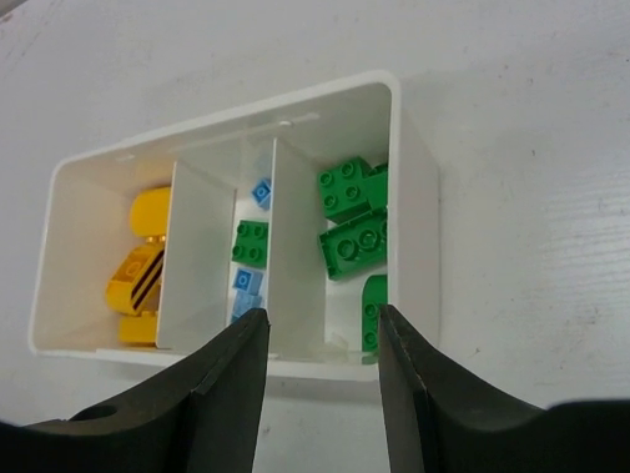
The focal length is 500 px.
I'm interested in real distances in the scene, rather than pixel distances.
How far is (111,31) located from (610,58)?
495 millimetres

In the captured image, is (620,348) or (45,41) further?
(45,41)

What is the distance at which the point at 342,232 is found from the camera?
31.5 centimetres

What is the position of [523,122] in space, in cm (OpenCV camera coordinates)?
(12.0, -6.5, 27.9)

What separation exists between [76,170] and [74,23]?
32.2cm

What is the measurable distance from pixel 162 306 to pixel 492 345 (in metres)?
0.20

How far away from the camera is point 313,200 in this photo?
0.32m

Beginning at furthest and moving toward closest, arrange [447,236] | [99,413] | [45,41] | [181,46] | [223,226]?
[45,41], [181,46], [223,226], [447,236], [99,413]

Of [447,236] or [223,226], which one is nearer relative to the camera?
[447,236]

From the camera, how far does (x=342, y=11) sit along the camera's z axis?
373mm

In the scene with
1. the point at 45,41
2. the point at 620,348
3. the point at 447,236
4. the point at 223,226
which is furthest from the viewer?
the point at 45,41

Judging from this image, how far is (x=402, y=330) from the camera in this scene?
0.12 m

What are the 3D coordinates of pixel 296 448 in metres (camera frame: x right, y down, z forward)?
(-0.012, 0.139, 0.318)

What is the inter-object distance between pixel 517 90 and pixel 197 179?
216 millimetres

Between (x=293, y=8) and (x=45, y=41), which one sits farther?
(x=45, y=41)

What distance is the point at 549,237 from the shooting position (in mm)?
259

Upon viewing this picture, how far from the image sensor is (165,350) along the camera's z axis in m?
0.32

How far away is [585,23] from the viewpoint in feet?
0.89

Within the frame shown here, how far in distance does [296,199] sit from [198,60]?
22.7cm

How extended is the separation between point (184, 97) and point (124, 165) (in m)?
0.12

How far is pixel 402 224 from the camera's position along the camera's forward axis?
21.5cm

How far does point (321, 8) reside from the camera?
1.265 ft

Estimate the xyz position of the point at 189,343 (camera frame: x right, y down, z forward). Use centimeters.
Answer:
(-8.4, 7.2, 33.3)
